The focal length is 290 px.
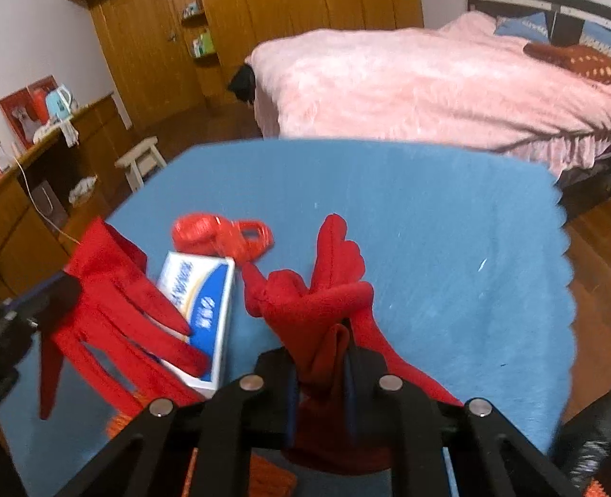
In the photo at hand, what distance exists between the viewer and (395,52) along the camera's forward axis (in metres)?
0.758

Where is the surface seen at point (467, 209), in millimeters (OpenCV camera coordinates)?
(155, -39, 248)

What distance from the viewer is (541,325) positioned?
0.153m

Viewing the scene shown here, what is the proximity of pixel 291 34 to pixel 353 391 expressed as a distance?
3171 mm

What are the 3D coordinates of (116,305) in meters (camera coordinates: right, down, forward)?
(-0.098, 0.029, 0.127)

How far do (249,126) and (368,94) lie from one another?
177.8cm

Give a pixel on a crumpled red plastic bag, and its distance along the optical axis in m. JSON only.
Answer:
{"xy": [223, 235], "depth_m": 0.240}

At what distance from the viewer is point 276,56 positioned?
937 millimetres

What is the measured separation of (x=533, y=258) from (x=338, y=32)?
187.3 centimetres

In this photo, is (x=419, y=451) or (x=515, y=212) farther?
(x=515, y=212)

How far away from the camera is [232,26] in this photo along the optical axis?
2.174 meters

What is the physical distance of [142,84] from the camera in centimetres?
269.8

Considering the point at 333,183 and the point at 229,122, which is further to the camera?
the point at 229,122

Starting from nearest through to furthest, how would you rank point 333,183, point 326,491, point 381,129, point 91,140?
point 326,491 < point 333,183 < point 381,129 < point 91,140

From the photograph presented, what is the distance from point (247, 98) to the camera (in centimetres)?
165.4

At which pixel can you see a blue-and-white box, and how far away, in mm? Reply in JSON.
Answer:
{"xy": [202, 306], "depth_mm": 187}

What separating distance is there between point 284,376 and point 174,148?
2.490 m

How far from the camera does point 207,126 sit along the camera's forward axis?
2.373 metres

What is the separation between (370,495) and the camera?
112 mm
